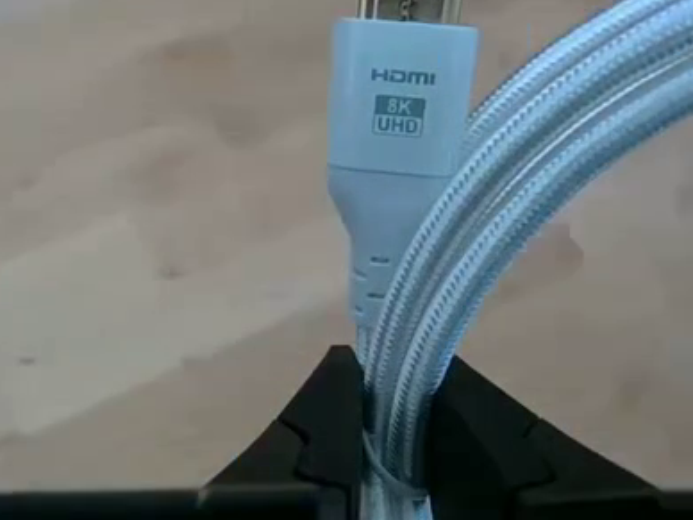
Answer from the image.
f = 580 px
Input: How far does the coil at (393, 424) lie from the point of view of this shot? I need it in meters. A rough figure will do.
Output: Roughly 0.10 meters
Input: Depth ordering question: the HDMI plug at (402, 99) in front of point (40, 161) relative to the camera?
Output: Yes
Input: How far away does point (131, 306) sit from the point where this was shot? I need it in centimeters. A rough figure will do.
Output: Roughly 32 centimeters
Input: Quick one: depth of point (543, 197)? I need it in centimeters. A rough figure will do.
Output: Roughly 9 centimeters
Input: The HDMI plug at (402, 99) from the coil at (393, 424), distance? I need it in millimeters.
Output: Roughly 54 millimeters
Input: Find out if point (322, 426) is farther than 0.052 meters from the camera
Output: Yes
